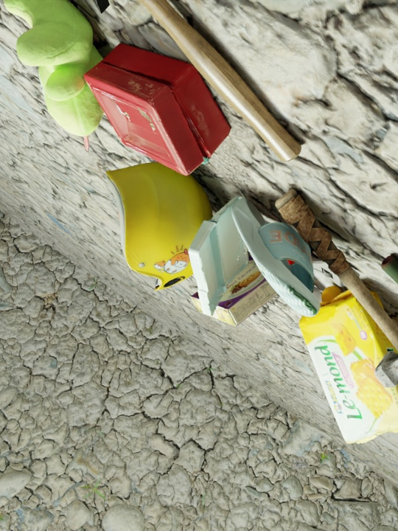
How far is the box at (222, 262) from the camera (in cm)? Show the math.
Endpoints: (242, 197), (208, 315)
Real span ≈ 20.3 cm
Span in the image = √((242 − 208)² + (315 − 197)²) = 123 px
Focal length ≈ 680 px
Depth = focal length × real span / span in the image = 680 × 20.3 / 123 = 112.2 cm
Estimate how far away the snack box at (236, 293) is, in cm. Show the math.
Endpoints: (197, 310), (257, 267)
Real span ≈ 13.7 cm
Span in the image = √((257 − 197)² + (310 − 267)²) = 74 px
Depth = focal length × real span / span in the image = 680 × 13.7 / 74 = 125.9 cm
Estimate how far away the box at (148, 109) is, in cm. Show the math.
Endpoints: (111, 50), (205, 160)
Real span ≈ 18.6 cm
Span in the image = √((205 − 111)² + (160 − 50)²) = 145 px
Depth = focal length × real span / span in the image = 680 × 18.6 / 145 = 87.2 cm
